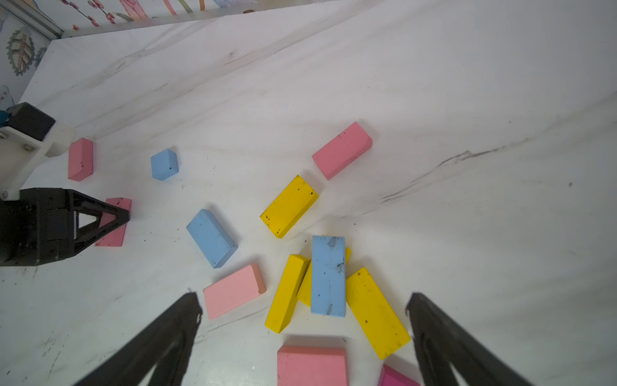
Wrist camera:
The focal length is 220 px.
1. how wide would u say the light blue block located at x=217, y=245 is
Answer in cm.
3.2cm
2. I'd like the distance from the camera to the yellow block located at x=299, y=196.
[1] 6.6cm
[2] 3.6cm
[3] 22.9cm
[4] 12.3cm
3
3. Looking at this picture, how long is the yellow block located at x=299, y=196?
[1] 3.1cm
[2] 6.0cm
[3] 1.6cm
2
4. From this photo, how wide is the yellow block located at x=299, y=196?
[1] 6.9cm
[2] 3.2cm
2
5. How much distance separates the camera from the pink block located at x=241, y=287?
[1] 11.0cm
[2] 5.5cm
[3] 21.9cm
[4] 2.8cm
3
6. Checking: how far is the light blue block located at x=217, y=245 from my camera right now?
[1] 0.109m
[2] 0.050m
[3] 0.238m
3
